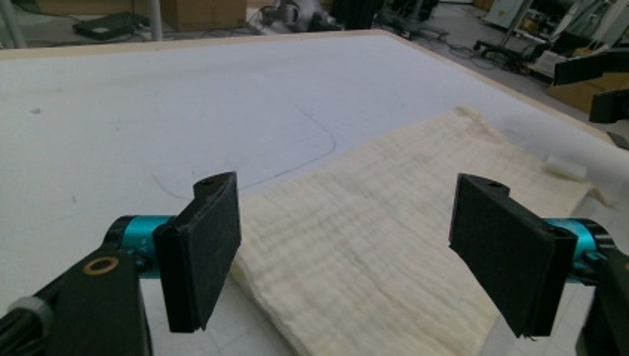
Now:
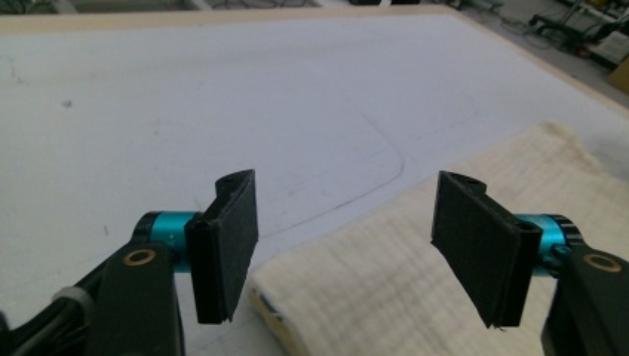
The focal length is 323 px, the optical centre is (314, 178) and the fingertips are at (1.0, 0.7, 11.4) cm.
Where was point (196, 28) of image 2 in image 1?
[153, 52]
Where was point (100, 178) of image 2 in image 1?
[67, 163]
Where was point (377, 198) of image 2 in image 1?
[311, 168]
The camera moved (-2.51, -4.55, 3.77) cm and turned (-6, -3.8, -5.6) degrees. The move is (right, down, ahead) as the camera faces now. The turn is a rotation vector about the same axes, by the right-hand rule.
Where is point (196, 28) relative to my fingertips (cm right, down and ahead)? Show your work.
Same point in image 1: (153, 52)
Lens distortion: small
Without the rotation = (153, 52) rotated by (6, 3.8, 5.6) degrees = (186, 1)
Parallax in y = 1 - 28 = -27 px
Pixels from centre = 1 - 178 = -177 px
Depth = (focal length * move down - pixels from centre * move ahead) / parallax = (323 * (-4.55) - (-177) * 3.77) / (-27) = (-1469.65 - (-667.29)) / (-27) = -802.36 / (-27) = 29.7 cm
Right of the camera ≈ -11.0 cm
Down from the camera ≈ -13.9 cm
From the fingertips = (right, down, depth) - fingertips = (-11.0, -13.9, 29.7) - (1.0, 0.7, 11.4) = (-12.0, -14.6, 18.3) cm
If I closed now, would that point be between the fingertips? no
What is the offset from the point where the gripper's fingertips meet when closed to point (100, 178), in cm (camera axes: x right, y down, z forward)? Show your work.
Same point in image 1: (67, 163)
Lens distortion: small
Without the rotation = (67, 163) rotated by (6, 3.8, 5.6) degrees = (100, 108)
Parallax in y = 108 - 178 = -70 px
Pixels from centre = 108 - 178 = -70 px
Depth = (focal length * move down - pixels from centre * move ahead) / parallax = (323 * (-4.55) - (-70) * 3.77) / (-70) = (-1469.65 - (-263.9)) / (-70) = -1205.75 / (-70) = 17.2 cm
Right of the camera = (x - centre x) * depth / focal length = (100 - 314) * 17.2 / 323 = -11.4 cm
Down from the camera = (y - centre y) * depth / focal length = (178 - 178) * 17.2 / 323 = 0.0 cm
From the fingertips = (right, down, depth) - fingertips = (-11.4, 0.0, 17.2) - (1.0, 0.7, 11.4) = (-12.4, -0.7, 5.8) cm
If I closed now, would that point be between the fingertips? no
